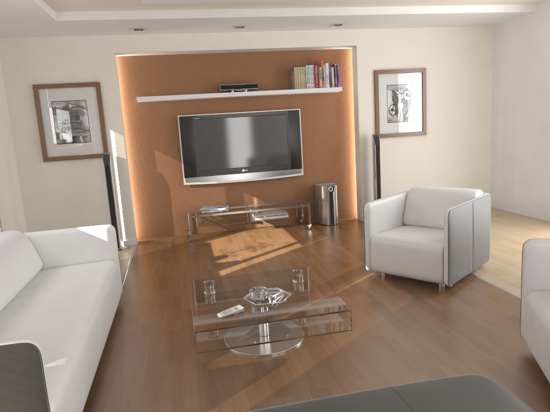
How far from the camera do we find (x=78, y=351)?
230cm

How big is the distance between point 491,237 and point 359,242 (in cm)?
145

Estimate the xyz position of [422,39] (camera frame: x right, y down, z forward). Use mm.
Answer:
(1959, -2201, 6307)

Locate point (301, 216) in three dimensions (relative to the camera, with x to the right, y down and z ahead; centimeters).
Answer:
(36, 15, 661)

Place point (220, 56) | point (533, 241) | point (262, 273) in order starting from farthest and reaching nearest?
point (220, 56) > point (262, 273) > point (533, 241)

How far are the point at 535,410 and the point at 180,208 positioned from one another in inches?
190

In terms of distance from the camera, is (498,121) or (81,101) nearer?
(81,101)

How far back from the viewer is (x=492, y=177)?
679 cm

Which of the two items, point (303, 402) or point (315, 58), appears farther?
point (315, 58)

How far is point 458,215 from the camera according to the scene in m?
3.69

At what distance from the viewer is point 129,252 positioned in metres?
5.56

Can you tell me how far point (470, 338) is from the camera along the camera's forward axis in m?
2.94

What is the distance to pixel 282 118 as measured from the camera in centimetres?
625

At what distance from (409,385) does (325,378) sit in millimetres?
802

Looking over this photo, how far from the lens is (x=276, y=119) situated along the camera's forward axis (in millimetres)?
6239

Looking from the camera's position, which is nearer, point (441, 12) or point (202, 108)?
point (441, 12)

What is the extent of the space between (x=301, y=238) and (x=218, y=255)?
106cm

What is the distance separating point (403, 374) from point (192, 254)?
3.20m

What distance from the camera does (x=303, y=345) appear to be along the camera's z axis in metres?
2.98

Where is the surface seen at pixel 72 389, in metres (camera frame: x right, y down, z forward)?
(-0.89, 0.81, 2.10)

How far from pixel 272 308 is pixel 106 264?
5.13 feet

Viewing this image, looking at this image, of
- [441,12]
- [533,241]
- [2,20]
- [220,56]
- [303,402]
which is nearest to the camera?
[303,402]

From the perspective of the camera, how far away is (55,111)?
18.2 ft
